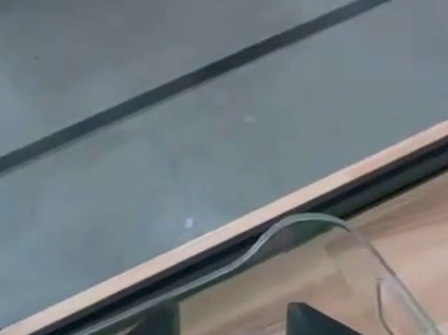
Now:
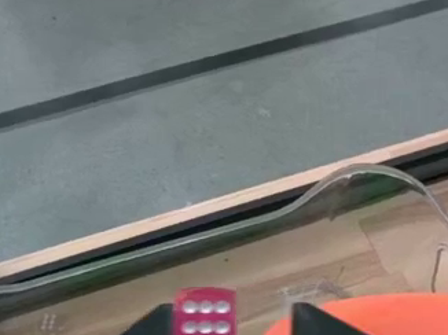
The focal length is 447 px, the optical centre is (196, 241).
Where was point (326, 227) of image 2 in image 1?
[295, 255]
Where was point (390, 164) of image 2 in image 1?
[348, 188]
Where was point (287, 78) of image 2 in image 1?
[270, 82]
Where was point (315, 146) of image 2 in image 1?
[306, 145]
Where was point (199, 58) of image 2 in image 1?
[182, 75]
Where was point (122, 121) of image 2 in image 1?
[116, 148]
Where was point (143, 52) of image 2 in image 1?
[127, 78]
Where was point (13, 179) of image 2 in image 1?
[18, 220]
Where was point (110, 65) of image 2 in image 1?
[96, 95]
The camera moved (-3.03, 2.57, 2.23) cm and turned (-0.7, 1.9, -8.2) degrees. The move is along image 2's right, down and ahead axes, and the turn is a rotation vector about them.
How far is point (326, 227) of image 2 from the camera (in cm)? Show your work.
Match in image 1: (295, 255)
Lens distortion: small
Corrected for the turn = (295, 255) rotated by (0.7, -1.9, 8.2) degrees = (277, 262)
Parallax in x = 277 - 326 = -49 px
Pixels from centre = 277 - 196 = 81 px
Depth = (focal length · move right - pixels from centre · move ahead) / parallax = (447 · (-3.03) - 81 · 2.23) / (-49) = (-1354.41 - 180.63) / (-49) = -1535.04 / (-49) = 31.3 cm
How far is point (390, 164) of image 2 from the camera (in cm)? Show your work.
Match in image 1: (348, 188)
Lens distortion: small
Corrected for the turn = (348, 188) rotated by (0.7, -1.9, 8.2) degrees = (338, 204)
Parallax in x = 338 - 390 = -52 px
Pixels from centre = 338 - 196 = 142 px
Depth = (focal length · move right - pixels from centre · move ahead) / parallax = (447 · (-3.03) - 142 · 2.23) / (-52) = (-1354.41 - 316.66) / (-52) = -1671.07 / (-52) = 32.1 cm
